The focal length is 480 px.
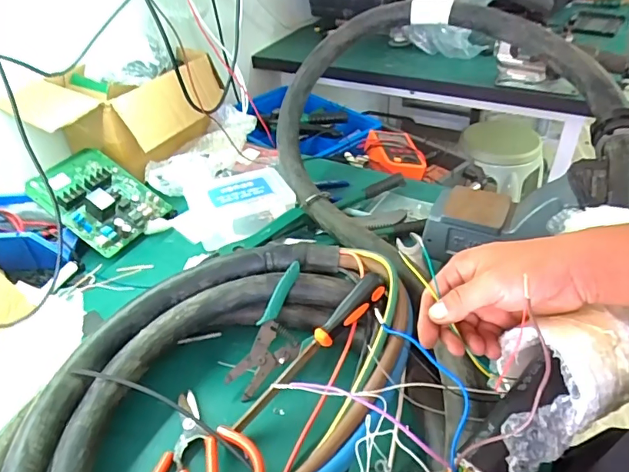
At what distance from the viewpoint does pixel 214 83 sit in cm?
108.8

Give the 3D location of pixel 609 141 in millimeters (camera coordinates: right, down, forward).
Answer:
(362, -116, 594)

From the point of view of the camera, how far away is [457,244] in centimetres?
64.9

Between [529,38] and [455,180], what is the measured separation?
1.543 feet

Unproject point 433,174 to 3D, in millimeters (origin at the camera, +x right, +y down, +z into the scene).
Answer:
(291, -150, 1185)

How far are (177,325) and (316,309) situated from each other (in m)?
0.18

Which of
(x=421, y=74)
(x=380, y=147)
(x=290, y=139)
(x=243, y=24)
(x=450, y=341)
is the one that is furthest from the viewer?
(x=243, y=24)

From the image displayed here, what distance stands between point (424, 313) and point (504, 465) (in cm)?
12.7

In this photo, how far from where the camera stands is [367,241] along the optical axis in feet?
2.33

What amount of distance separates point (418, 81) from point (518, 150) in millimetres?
1113

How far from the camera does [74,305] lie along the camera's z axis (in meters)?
0.70

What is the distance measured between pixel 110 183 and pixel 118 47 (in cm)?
30.4

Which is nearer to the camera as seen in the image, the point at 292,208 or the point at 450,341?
the point at 450,341

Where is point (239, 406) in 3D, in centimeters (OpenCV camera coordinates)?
(-9.1, 20.7, 58.9)

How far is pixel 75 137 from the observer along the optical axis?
98.3 cm

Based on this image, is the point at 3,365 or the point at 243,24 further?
the point at 243,24

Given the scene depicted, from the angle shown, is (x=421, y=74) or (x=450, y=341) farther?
(x=421, y=74)

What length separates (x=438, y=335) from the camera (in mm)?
403

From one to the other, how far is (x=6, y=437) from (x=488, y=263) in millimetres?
524

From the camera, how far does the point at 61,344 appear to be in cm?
66.2

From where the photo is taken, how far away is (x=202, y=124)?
3.500 feet

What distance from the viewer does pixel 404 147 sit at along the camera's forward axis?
114.6 centimetres

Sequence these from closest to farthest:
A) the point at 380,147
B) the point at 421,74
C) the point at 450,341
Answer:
the point at 450,341
the point at 380,147
the point at 421,74
